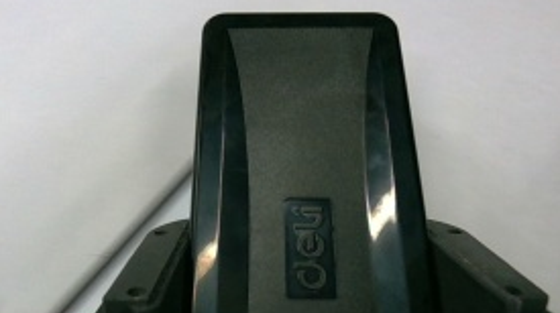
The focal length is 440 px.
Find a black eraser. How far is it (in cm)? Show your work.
Pixel: (308, 230)
Edges: (194, 238), (426, 238)
Size in pixels = 426 - 194 = 232 px
True size: about 4.4 cm
Depth = focal length * true size / size in pixels = 440 * 4.4 / 232 = 8.3 cm
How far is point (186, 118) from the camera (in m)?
0.14
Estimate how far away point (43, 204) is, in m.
0.13
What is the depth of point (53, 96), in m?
0.14
